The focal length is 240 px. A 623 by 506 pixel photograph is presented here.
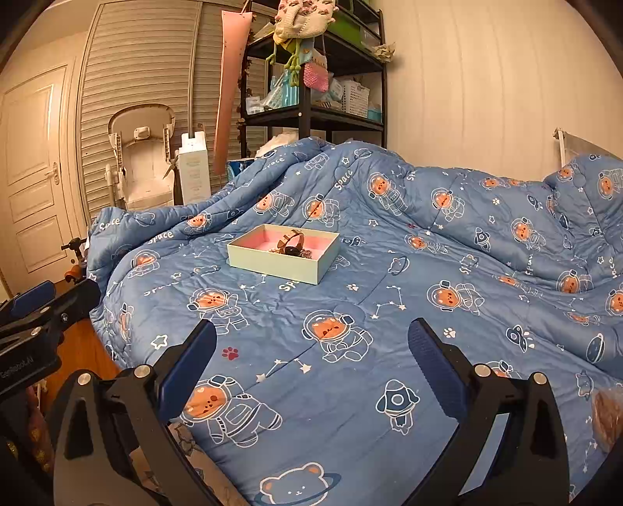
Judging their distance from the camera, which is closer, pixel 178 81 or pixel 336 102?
pixel 336 102

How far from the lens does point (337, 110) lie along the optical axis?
1.021m

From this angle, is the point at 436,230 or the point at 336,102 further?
the point at 336,102

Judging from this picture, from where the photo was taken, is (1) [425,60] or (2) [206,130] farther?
(2) [206,130]

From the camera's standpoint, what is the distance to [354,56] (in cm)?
105.4

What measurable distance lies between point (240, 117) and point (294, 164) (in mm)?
696

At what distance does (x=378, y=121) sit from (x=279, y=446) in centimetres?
162.6

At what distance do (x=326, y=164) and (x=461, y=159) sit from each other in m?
1.037

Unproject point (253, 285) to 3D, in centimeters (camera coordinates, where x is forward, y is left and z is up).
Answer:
(42.4, 10.4, -6.3)

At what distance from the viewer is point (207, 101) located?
58.40 inches

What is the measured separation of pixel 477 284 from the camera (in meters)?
0.381

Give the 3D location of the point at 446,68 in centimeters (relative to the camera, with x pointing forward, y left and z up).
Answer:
(96.2, -83.1, 111.9)

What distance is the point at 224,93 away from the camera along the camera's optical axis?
88.5 cm

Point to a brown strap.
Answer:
(292, 241)

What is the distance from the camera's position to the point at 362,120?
1196mm

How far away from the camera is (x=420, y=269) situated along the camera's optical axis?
1.474 ft

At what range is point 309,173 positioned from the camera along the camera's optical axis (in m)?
0.647

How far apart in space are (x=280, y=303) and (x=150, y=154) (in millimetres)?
1556
